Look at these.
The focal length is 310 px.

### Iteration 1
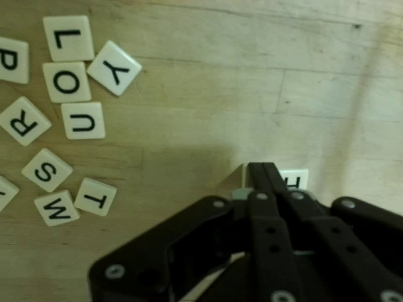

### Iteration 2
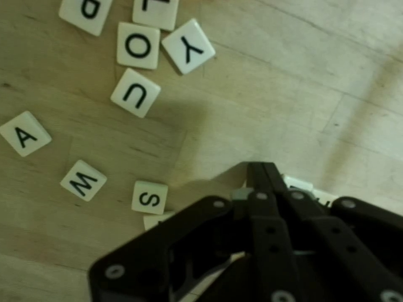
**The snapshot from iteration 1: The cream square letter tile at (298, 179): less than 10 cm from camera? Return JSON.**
{"result": false}

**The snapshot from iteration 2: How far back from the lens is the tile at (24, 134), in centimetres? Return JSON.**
{"result_cm": 15.7}

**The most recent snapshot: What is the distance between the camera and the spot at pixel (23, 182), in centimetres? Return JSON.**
{"result_cm": 17.3}

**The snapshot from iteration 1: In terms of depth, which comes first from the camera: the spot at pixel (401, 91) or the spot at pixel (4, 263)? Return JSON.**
{"result": "spot at pixel (401, 91)"}

